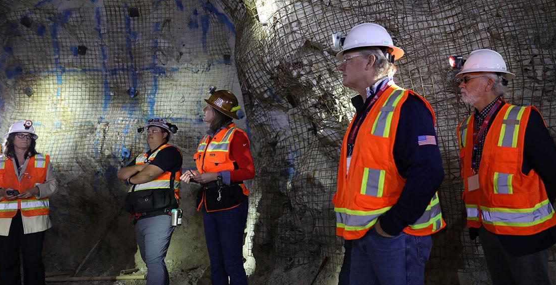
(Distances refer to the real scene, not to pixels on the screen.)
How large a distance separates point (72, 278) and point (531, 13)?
5734 mm

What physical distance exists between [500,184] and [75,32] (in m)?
6.18

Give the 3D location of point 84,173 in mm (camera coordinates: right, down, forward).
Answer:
(-2678, 434, 6204)

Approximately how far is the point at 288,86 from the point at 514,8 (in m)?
2.24

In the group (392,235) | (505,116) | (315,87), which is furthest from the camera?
(315,87)

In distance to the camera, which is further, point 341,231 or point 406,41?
point 406,41

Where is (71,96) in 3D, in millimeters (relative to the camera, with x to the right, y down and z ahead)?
(-3058, -679, 6620)

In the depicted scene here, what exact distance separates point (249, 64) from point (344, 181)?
3108 mm

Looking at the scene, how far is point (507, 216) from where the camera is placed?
248 cm

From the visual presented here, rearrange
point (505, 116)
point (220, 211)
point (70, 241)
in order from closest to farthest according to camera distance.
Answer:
point (505, 116) < point (220, 211) < point (70, 241)

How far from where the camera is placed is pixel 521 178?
246 centimetres

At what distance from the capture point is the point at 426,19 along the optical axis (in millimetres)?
4232

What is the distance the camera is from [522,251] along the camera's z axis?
7.92ft

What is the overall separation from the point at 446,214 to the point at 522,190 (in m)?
1.46

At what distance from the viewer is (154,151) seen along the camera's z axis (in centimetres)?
411

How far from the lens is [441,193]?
3895 millimetres

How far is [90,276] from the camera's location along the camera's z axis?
5664mm

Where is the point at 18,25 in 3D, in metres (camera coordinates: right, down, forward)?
(-3.82, -1.71, 6.59)

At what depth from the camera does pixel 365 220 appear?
208cm

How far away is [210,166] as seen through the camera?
386 cm

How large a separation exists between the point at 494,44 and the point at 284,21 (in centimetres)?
198

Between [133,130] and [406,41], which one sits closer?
[406,41]

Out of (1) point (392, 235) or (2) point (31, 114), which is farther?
(2) point (31, 114)
